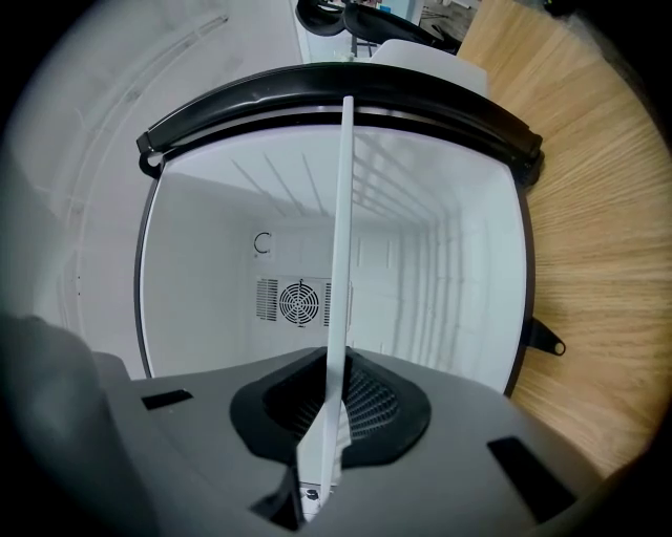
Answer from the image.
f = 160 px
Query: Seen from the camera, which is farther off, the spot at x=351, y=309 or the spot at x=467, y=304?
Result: spot at x=351, y=309
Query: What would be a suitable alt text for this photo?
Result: A wide-angle view from above a gripper looking down into an open, empty white container with a round vent inside.
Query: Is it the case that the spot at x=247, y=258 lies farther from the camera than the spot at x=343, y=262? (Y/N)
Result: Y
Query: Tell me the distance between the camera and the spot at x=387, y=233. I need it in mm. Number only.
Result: 293
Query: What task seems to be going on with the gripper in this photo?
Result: Reaching over or into an open cooler-like box
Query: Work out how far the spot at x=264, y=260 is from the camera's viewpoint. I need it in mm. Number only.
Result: 310
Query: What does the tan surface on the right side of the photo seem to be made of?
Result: It seems to be made of wood or a wood-look material.
